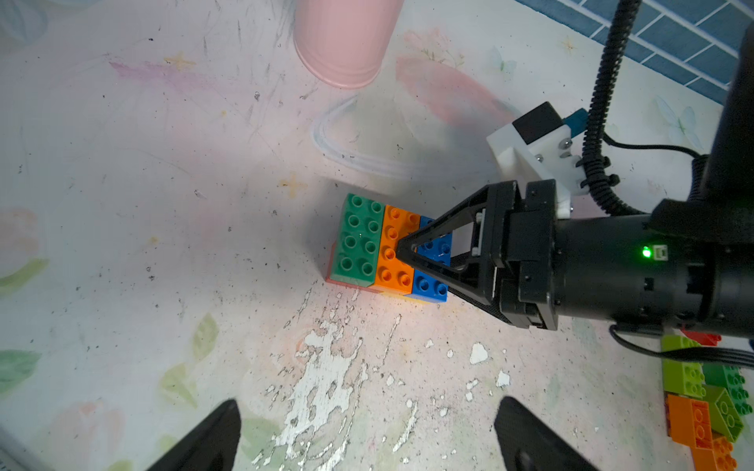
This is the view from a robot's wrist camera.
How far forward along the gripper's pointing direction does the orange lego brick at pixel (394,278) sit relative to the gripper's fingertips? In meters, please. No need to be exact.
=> 0.10 meters
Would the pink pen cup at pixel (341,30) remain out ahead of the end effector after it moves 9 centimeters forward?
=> yes
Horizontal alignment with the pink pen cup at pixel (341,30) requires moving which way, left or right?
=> left
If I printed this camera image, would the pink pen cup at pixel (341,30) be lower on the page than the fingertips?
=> no
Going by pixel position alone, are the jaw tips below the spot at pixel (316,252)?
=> yes
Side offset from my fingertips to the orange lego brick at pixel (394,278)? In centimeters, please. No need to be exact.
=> right 2 centimeters
